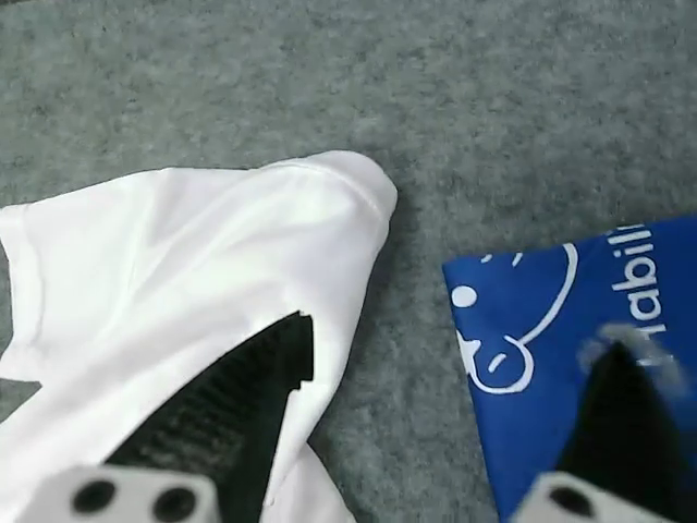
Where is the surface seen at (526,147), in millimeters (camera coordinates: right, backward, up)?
(93, -252, 54)

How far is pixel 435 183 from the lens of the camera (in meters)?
0.256

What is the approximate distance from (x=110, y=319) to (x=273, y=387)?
193mm

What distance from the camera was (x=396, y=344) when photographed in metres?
0.247

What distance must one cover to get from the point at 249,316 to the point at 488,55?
18.2 cm

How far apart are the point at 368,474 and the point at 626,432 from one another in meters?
0.173

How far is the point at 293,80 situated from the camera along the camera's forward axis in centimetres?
27.4

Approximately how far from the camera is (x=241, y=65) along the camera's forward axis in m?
0.279

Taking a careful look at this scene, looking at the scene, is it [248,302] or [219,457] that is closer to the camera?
[219,457]

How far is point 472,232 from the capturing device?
0.250 meters

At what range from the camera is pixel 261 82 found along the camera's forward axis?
0.905 ft

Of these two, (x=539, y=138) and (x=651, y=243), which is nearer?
(x=651, y=243)

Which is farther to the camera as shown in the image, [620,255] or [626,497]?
[620,255]

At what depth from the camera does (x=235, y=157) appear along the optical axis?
10.76 inches

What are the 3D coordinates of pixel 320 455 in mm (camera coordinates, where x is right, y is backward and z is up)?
(-11, -247, -100)

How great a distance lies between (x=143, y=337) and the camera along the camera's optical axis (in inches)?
9.48

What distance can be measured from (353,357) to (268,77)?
0.160 meters
